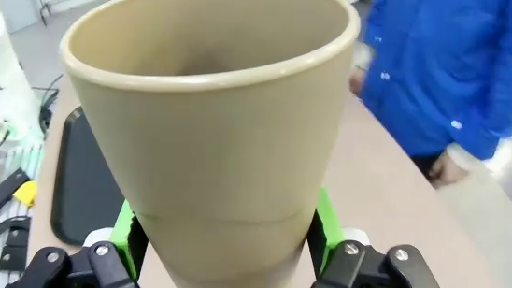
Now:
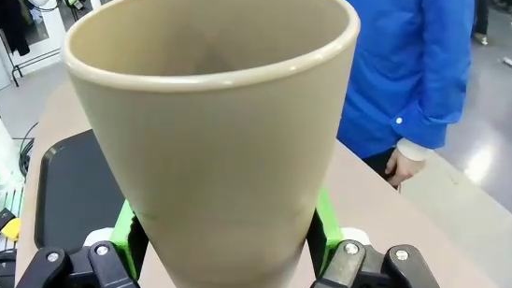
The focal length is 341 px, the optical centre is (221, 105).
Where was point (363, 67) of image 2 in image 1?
[431, 63]
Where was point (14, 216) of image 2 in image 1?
[29, 178]
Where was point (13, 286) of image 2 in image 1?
[24, 259]
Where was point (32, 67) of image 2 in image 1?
[62, 6]
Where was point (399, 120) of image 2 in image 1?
[455, 123]
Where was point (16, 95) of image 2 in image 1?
[43, 36]
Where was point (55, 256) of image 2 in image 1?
on the gripper
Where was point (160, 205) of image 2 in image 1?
on the gripper
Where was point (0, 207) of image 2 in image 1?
[15, 165]
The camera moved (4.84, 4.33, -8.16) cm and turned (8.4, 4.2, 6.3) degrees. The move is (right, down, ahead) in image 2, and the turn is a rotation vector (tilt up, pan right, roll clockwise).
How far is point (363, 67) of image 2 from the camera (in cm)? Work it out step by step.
Same point in image 1: (431, 63)
Lens distortion: too large to triangulate
Estimated depth ≈ 67.4 cm
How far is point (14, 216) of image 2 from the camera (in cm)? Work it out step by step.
Same point in image 1: (29, 178)
Lens distortion: too large to triangulate
Estimated depth ≈ 72.9 cm
